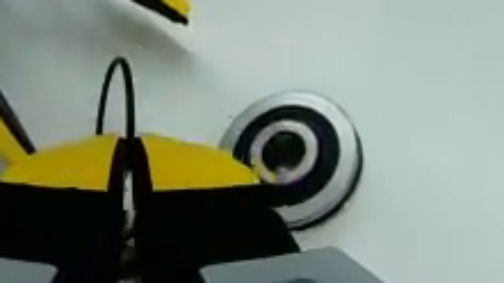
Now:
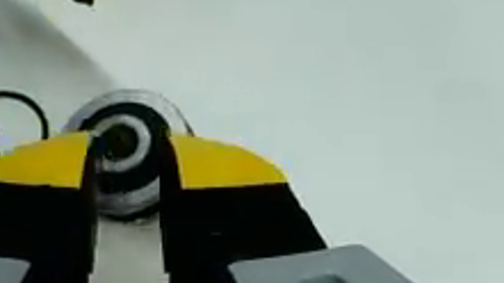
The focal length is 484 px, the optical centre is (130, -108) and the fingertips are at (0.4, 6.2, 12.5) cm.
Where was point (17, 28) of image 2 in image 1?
[125, 36]
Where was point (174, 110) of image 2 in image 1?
[337, 109]
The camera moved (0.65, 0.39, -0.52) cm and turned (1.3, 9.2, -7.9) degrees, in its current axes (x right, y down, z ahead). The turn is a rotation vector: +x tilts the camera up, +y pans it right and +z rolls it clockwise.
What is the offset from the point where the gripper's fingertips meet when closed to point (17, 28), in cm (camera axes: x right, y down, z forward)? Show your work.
Same point in image 1: (125, 36)
Lens distortion: too large to triangulate
Depth by eye ≈ 20.2 cm
Right of the camera ≈ -5.0 cm
Down from the camera ≈ 5.9 cm
Offset = (right, down, depth) − fingertips = (-5.0, 5.9, 20.2) − (0.4, 6.2, 12.5) = (-5.4, -0.3, 7.7) cm
Would closing now pinch that exact spot? no
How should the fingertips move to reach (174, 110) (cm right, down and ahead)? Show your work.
Same point in image 1: (337, 109)
Lens distortion: too large to triangulate
Depth by eye ≈ 13.4 cm
Right of the camera ≈ 1.3 cm
Down from the camera ≈ 6.5 cm
Offset = (right, down, depth) − fingertips = (1.3, 6.5, 13.4) − (0.4, 6.2, 12.5) = (0.9, 0.3, 0.9) cm
Would closing now pinch that exact spot? maybe
